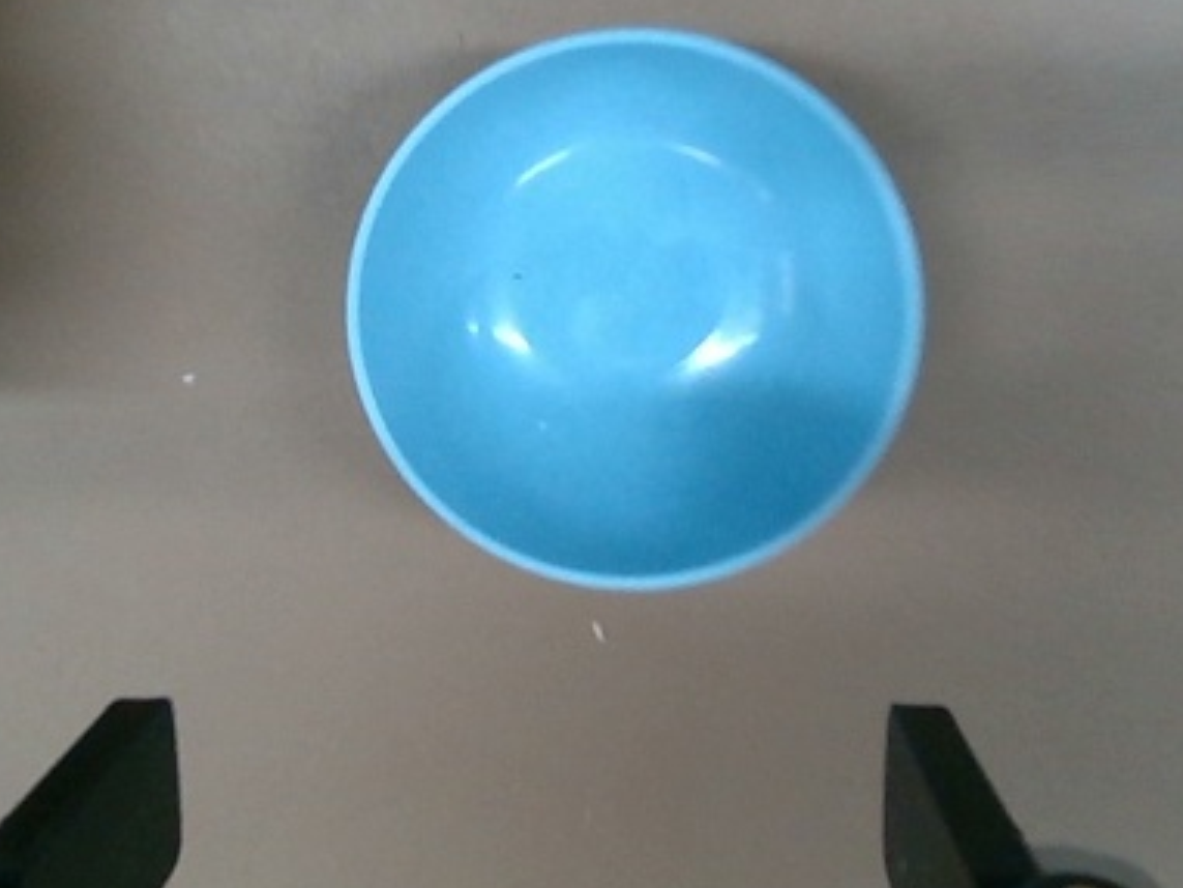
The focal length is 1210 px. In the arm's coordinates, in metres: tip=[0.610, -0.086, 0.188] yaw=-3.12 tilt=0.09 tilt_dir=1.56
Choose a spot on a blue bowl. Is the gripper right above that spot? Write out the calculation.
Blue bowl: pixel (638, 312)
Going straight down, the gripper lands at: (569, 440)
Error right in the picture ≈ 0.020 m
Error up in the picture ≈ 0.034 m
Picture right, in the arm's axes = (cos(yaw), sin(yaw)) = (cos(-3.12), sin(-3.12)) = (-1.000, -0.022)
Picture up, in the arm's axes = (-sin(yaw), cos(yaw)) = (0.022, -1.000)
Move = error right × picture right + error up × picture up = 0.020 × (-1.000, -0.022) + 0.034 × (0.022, -1.000) = (-0.019, -0.034) m
New position = tip + move = (0.610, -0.086) + (-0.019, -0.034) = (0.591, -0.120) m
Distance to move = √((-0.019)² + (-0.034)²) = 0.039 m
Lined up (within 0.02 m)? 0.039 ≥ 0.02, so no
